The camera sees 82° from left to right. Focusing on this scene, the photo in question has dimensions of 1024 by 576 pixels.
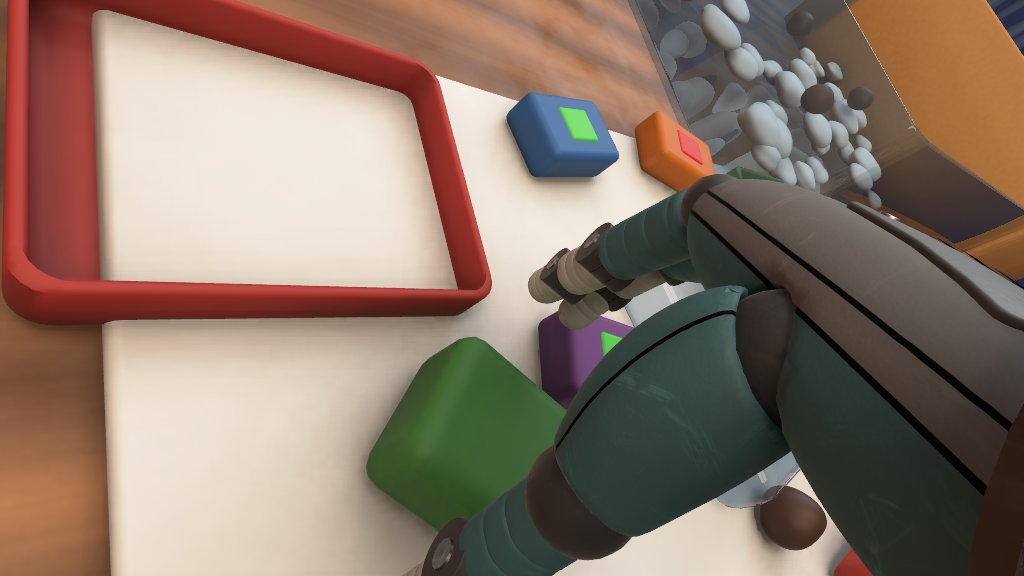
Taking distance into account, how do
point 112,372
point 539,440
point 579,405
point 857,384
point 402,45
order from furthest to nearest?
1. point 402,45
2. point 539,440
3. point 112,372
4. point 579,405
5. point 857,384

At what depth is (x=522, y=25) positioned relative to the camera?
1.203ft

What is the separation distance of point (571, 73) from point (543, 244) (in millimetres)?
160

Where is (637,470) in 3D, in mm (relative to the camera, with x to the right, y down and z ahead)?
(17, 25, 80)

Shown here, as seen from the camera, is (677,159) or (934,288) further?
(677,159)

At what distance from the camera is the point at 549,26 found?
1.276ft

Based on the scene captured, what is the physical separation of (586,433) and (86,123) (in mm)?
175

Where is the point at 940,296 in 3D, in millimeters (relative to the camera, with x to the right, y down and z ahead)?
(44, 1, 61)

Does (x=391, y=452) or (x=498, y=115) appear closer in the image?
(x=391, y=452)

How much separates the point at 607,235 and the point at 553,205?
153mm

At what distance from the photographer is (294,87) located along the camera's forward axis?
222mm

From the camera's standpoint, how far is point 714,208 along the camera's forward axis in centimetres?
10.1

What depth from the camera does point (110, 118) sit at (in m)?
0.173

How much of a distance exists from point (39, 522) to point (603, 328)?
185mm

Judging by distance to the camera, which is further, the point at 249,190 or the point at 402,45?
the point at 402,45

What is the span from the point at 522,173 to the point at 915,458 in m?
0.250

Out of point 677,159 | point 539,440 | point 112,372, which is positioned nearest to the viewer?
point 112,372

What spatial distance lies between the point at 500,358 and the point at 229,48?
147mm

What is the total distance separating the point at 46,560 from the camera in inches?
5.18

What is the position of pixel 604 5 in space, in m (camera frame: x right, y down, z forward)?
(0.073, -0.222, 0.462)

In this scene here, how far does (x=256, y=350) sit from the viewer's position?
0.565 feet

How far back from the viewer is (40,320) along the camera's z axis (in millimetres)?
143

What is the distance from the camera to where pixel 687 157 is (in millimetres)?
367
